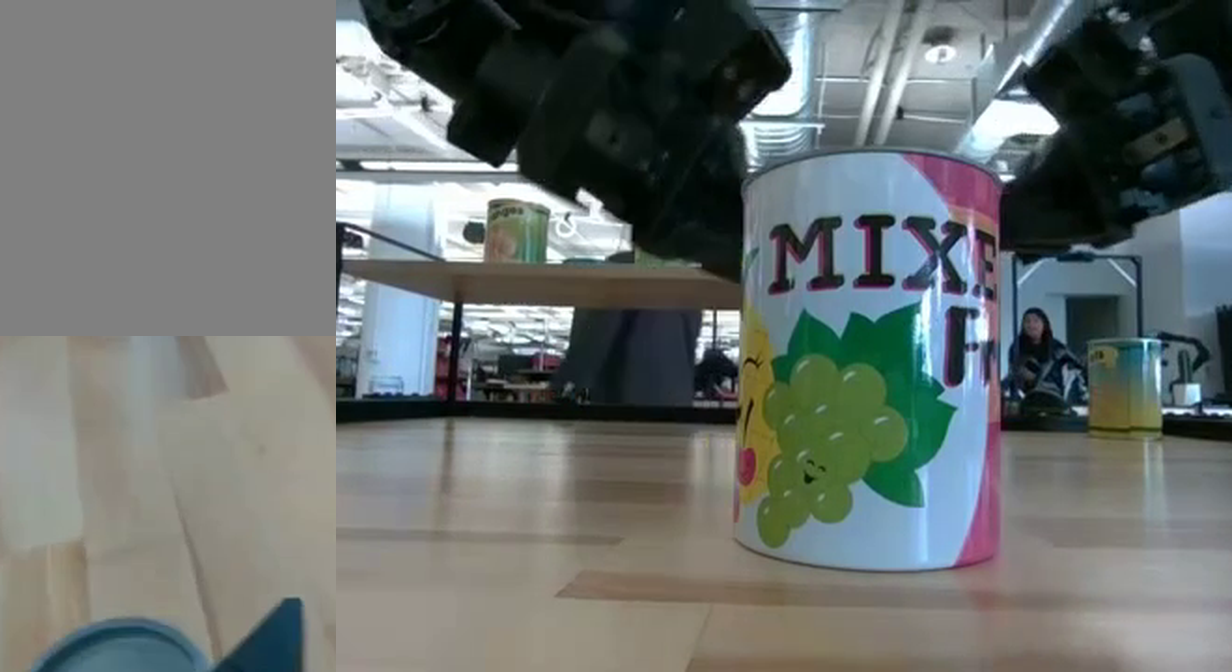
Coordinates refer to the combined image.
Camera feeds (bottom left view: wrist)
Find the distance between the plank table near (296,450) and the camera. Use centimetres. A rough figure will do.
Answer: 25 cm
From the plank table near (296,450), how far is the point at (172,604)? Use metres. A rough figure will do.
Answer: 0.10 m
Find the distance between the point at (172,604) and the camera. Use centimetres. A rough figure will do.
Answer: 21 cm
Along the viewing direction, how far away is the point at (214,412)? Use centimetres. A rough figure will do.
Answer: 29 cm
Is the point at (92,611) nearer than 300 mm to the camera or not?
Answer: yep
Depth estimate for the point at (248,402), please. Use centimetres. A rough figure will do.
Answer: 29 cm
